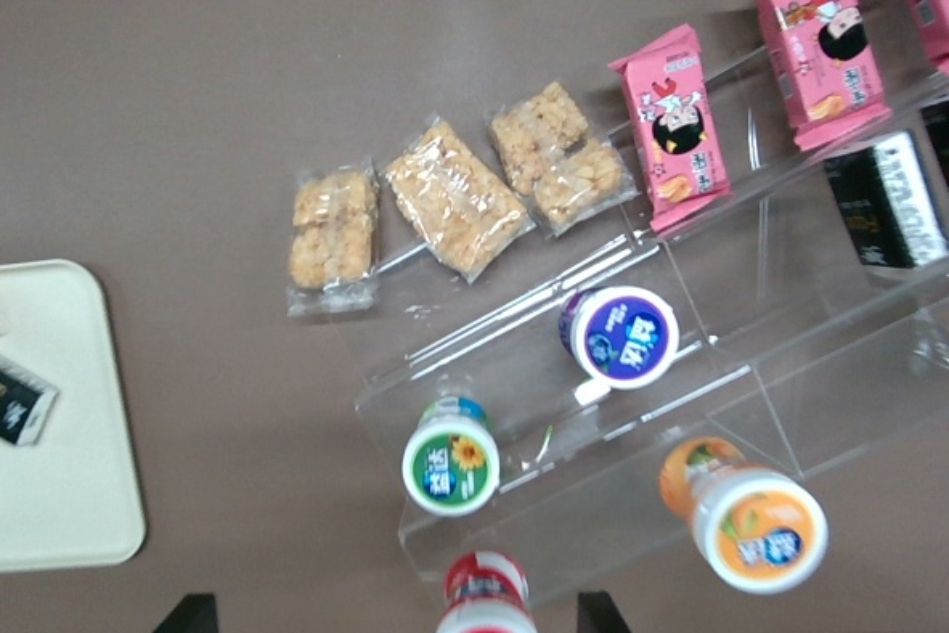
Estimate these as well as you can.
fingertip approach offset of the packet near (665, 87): 28.2 cm
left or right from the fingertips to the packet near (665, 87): right
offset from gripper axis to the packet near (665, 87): 15.6 cm to the right, 21.7 cm up
